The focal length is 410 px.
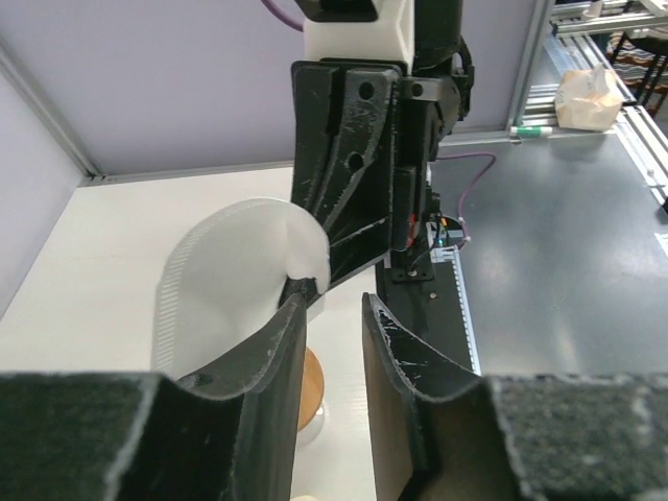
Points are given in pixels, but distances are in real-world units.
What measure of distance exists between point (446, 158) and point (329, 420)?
22.92 inches

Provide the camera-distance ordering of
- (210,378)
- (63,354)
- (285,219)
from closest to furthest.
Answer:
(210,378)
(285,219)
(63,354)

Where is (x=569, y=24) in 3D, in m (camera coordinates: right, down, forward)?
(0.639, -0.631, 1.113)

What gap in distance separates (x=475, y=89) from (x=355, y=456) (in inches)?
28.89

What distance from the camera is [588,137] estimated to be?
2.815ft

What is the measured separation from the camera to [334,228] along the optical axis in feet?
0.68

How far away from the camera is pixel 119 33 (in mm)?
776

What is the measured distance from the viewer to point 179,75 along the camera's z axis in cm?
83.8

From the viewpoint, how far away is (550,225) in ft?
2.39

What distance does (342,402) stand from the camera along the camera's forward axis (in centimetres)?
58.9

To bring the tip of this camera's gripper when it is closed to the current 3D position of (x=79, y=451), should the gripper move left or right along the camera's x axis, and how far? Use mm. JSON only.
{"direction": "left", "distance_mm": 18}

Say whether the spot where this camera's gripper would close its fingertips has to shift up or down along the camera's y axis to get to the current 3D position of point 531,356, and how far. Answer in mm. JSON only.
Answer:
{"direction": "down", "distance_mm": 132}

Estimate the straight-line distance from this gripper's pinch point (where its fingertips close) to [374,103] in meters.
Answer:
0.10

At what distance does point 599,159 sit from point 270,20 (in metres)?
0.70

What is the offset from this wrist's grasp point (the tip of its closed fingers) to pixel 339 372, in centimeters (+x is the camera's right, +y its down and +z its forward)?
(0.5, 16.2, 46.8)

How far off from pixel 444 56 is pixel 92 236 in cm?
85.3

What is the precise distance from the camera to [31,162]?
0.87 m

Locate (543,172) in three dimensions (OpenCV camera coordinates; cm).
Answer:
(41.1, -16.2, 81.0)

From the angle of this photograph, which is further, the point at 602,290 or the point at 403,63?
the point at 602,290

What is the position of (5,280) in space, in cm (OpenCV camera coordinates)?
(-64.9, 5.2, 78.9)

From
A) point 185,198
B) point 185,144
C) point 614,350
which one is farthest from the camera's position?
point 185,144

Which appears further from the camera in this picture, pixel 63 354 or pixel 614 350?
pixel 63 354

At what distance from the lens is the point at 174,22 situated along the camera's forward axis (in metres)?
0.76

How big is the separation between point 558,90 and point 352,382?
31.46 inches

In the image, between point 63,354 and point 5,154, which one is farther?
point 5,154

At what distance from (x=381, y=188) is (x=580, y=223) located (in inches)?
25.87

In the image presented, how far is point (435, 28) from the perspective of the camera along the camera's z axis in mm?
239
